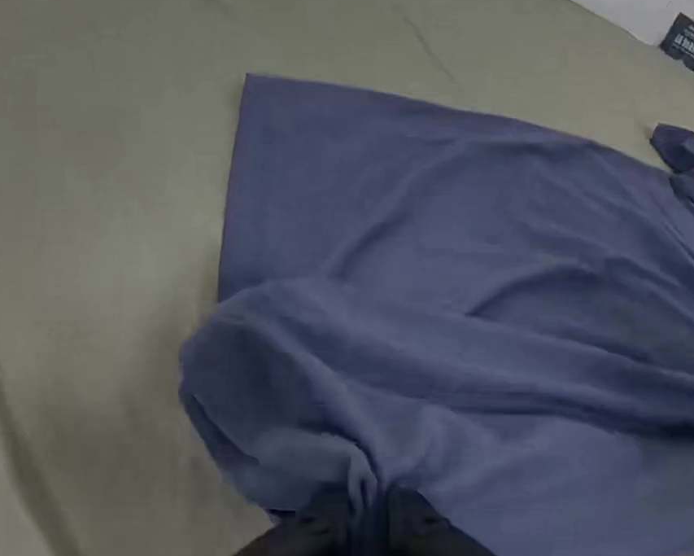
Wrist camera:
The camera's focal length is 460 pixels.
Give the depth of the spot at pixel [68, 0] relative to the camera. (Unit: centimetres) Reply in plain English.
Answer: The z-distance from the camera to the spot at pixel [68, 0] is 35.0 centimetres.
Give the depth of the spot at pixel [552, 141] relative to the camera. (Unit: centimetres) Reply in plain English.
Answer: The z-distance from the camera to the spot at pixel [552, 141] is 33.5 centimetres.
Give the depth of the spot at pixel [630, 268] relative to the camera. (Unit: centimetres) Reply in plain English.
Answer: The z-distance from the camera to the spot at pixel [630, 268] is 26.5 centimetres.
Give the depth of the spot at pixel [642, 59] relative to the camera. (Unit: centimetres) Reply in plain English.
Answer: The z-distance from the camera to the spot at pixel [642, 59] is 74.9 centimetres.
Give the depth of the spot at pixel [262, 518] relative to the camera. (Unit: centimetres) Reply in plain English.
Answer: The z-distance from the camera to the spot at pixel [262, 518] is 16.0 centimetres.
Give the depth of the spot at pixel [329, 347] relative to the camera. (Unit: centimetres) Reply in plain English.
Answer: The z-distance from the camera to the spot at pixel [329, 347] is 17.9 centimetres.
